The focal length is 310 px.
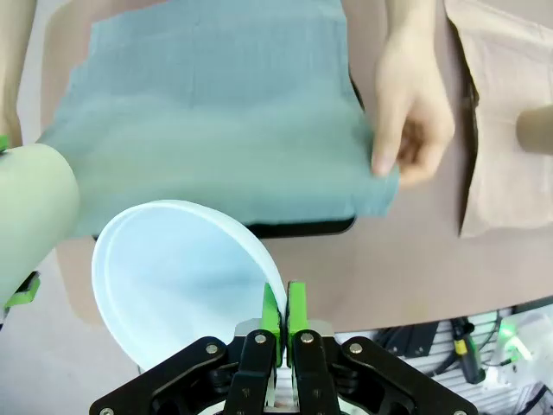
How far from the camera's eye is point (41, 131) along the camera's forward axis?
41.8cm

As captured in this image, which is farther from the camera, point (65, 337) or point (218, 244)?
point (65, 337)

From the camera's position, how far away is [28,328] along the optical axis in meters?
1.098

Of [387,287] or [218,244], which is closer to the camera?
[218,244]

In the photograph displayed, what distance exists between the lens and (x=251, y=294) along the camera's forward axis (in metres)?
0.160

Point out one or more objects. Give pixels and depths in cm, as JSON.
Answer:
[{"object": "light blue bowl", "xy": [177, 277], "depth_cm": 16.3}]

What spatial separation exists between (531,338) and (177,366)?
804mm

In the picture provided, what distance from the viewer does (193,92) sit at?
34.5 cm

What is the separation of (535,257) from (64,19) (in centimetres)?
91.9

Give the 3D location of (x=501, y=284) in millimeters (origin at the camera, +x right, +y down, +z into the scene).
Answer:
(372, 115, 420)

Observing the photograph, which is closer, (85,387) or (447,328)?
(447,328)

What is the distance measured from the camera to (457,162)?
39.2 centimetres

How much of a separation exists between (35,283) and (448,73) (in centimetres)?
50.4

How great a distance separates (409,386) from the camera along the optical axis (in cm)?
7.8

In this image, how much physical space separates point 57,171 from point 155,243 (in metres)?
0.075

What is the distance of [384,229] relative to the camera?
0.417 metres

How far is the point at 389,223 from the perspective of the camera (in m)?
0.415

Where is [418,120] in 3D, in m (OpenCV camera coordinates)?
(0.118, -0.079, 0.237)
